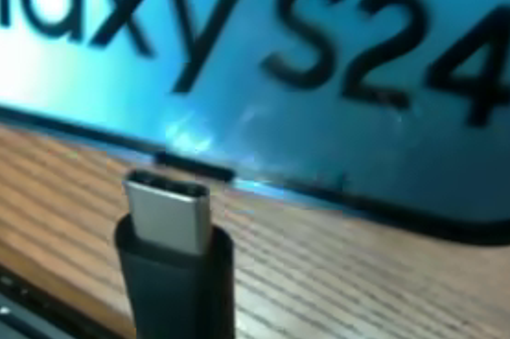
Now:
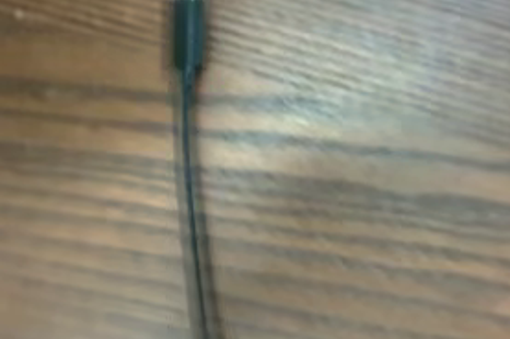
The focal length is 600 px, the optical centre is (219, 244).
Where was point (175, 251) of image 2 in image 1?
hidden
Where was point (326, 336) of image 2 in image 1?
out of view
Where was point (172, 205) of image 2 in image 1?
hidden
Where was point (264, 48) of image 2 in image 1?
out of view
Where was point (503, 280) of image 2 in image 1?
out of view
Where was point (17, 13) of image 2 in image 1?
out of view
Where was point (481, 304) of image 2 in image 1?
out of view
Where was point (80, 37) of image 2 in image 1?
out of view
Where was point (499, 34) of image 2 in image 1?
out of view
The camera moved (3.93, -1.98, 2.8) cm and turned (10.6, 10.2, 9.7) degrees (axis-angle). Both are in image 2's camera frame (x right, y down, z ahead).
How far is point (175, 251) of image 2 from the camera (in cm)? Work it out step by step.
Match in image 1: hidden, so can't triangulate
Estimated depth ≈ 19.5 cm
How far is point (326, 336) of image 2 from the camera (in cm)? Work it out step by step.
Match in image 1: out of view, so can't triangulate
Estimated depth ≈ 19.2 cm
